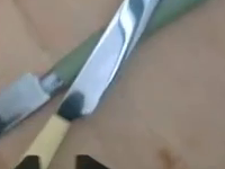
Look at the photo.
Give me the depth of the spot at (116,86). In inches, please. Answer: 7.3 inches
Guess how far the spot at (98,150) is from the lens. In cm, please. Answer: 18.0 centimeters
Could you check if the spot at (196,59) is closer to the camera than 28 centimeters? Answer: yes
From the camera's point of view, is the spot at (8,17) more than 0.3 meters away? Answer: no
